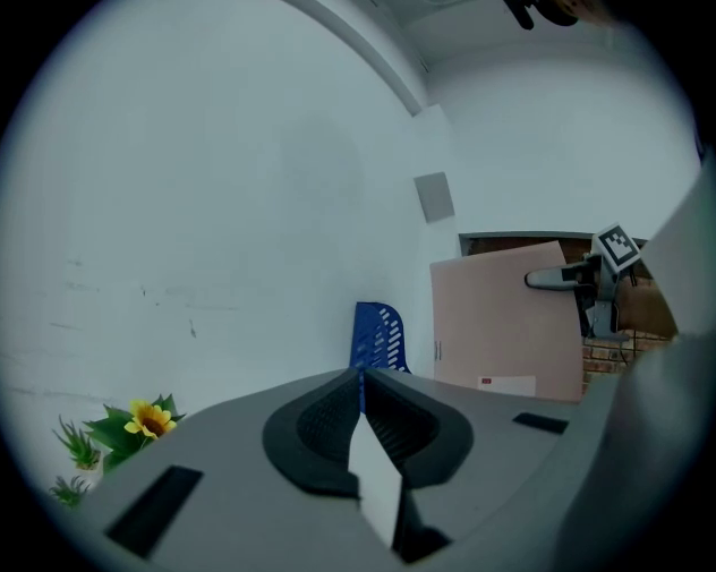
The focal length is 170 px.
From the camera's viewpoint, is the spot at (x=280, y=147) closer in than the spot at (x=348, y=381)?
A) No
B) Yes
A
I'd like the distance from the camera to the spot at (x=363, y=309).
A) 0.11m
B) 0.45m
C) 0.18m
D) 0.28m
B
The spot at (x=280, y=147) to the spot at (x=384, y=264), how far?
A) 0.22m
B) 0.83m
C) 0.43m
C
